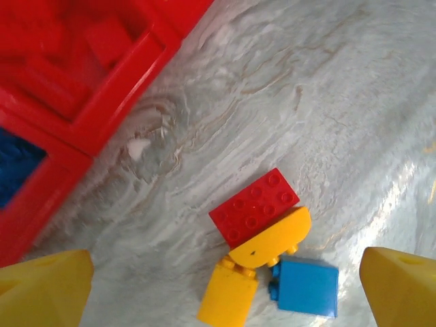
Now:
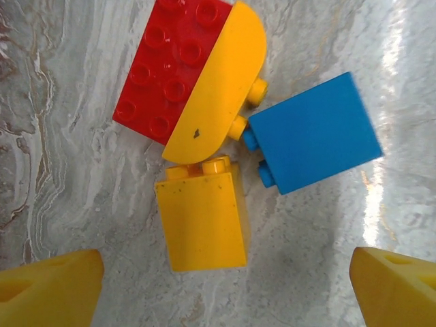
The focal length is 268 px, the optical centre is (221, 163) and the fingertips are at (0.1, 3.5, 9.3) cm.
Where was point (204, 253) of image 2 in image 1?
[221, 318]
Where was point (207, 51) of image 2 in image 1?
[277, 214]
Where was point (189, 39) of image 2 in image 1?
[272, 203]
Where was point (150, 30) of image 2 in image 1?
[256, 188]
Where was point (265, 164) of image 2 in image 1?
[277, 287]
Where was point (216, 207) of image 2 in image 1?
[241, 295]
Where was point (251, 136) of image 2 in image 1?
[278, 269]
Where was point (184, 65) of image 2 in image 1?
[262, 213]
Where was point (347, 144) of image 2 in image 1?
[322, 302]
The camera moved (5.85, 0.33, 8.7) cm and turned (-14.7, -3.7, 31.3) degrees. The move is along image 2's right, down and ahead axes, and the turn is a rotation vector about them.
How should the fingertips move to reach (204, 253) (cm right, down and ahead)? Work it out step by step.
Match in image 1: (221, 318)
Lens distortion: small
Without the rotation = (221, 318) rotated by (14.7, 3.7, -31.3) degrees = (293, 216)
Disparity in x = 293 − 204 = 89 px
Pixels from centre = 293 − 221 = 72 px
Depth = (focal length × move right − pixels from centre × move ahead) / disparity = (268 × 5.85 − 72 × 8.7) / 89 = (1567.8 − 626.4) / 89 = 941.4 / 89 = 10.6 cm
Right of the camera = (x − centre x) × depth / focal length = (204 − 221) × 10.6 / 268 = -0.7 cm
Down from the camera = (y − centre y) × depth / focal length = (253 − 163) × 10.6 / 268 = 3.6 cm
From the fingertips = (right, down, depth) − fingertips = (-0.7, 3.6, 10.6) − (0.1, 3.5, 9.3) = (-0.8, 0.1, 1.3) cm
Between the fingers? maybe
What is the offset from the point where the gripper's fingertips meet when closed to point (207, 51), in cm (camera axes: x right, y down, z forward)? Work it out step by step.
Match in image 1: (277, 214)
Lens distortion: small
Without the rotation = (277, 214) rotated by (14.7, 3.7, -31.3) degrees = (295, 106)
Disparity in x = 295 − 207 = 88 px
Pixels from centre = 295 − 221 = 74 px
Depth = (focal length × move right − pixels from centre × move ahead) / disparity = (268 × 5.85 − 74 × 8.7) / 88 = (1567.8 − 643.8) / 88 = 924 / 88 = 10.5 cm
Right of the camera = (x − centre x) × depth / focal length = (207 − 221) × 10.5 / 268 = -0.5 cm
Down from the camera = (y − centre y) × depth / focal length = (51 − 163) × 10.5 / 268 = -4.4 cm
From the fingertips = (right, down, depth) − fingertips = (-0.5, -4.4, 10.5) − (0.1, 3.5, 9.3) = (-0.6, -7.9, 1.2) cm
Between the fingers? no
